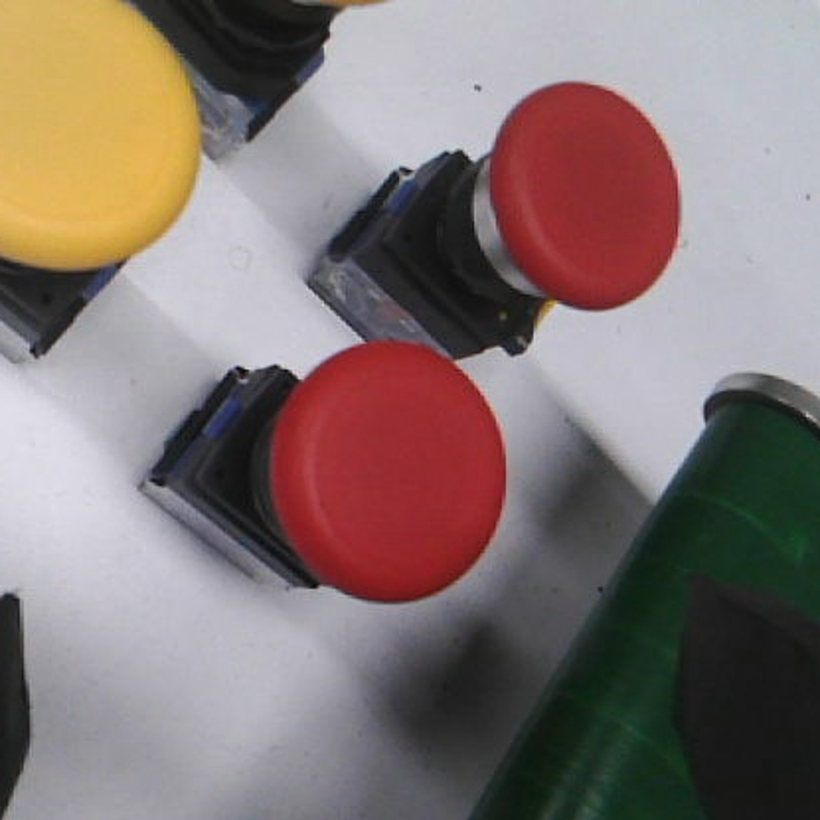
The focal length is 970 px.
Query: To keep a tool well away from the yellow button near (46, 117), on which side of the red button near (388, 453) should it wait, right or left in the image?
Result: right
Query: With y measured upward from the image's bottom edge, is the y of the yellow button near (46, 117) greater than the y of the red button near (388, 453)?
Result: yes
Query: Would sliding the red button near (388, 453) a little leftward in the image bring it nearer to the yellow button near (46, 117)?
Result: yes
